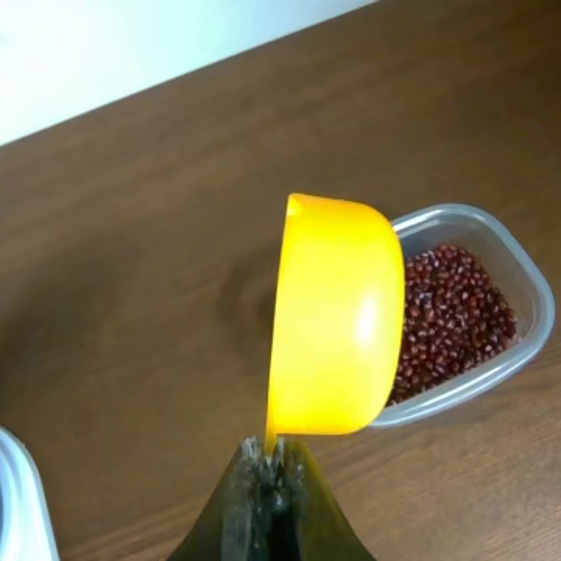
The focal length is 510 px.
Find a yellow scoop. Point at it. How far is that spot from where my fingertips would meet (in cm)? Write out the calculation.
Where the fingertips would meet: pixel (278, 465), depth ≈ 9.5 cm
Yellow scoop: pixel (340, 282), depth ≈ 9.4 cm
Forward = object depth − fingertip depth = 9.4 − 9.5 = -0.1 cm
Right of the fingertips ≈ 1.2 cm
Down from the fingertips ≈ -3.4 cm
Total distance = √(forward² + right² + down²) = √((-0.1)² + 1.2² + (-3.4)²) = 3.6 cm
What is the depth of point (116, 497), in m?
0.35
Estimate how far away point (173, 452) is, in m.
0.36
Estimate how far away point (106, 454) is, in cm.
36.5
